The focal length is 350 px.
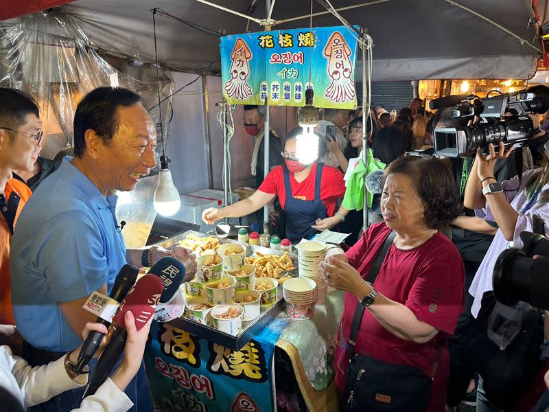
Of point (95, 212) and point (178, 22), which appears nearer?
point (95, 212)

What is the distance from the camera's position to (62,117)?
339cm

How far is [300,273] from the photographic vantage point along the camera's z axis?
238 cm

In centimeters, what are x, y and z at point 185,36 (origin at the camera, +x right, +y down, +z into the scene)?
(-113, -217, 442)

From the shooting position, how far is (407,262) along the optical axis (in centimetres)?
186

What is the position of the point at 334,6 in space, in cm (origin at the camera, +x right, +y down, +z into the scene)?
(81, -268, 466)

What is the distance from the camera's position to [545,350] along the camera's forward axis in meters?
1.56

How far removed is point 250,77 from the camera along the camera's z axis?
10.8 ft

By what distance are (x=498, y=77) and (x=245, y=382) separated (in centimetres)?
481

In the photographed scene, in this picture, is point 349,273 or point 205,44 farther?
point 205,44

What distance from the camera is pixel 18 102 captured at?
2.00 meters

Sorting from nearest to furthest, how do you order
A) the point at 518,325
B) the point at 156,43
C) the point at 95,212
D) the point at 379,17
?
the point at 95,212 → the point at 518,325 → the point at 156,43 → the point at 379,17

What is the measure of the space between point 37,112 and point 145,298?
5.47 feet

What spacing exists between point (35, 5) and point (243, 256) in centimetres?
176

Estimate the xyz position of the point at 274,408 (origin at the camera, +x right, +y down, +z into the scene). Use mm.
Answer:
(-2, 1234, 2107)

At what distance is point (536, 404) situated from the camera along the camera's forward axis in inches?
52.0

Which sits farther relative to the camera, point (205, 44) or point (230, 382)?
point (205, 44)

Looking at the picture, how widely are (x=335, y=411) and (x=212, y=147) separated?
5.63m

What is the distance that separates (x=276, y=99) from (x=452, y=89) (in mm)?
9068

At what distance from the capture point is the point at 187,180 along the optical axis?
21.5 ft

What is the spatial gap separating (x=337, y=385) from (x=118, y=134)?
1.91 metres

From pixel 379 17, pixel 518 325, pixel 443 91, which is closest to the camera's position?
pixel 518 325

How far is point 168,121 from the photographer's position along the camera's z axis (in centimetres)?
506
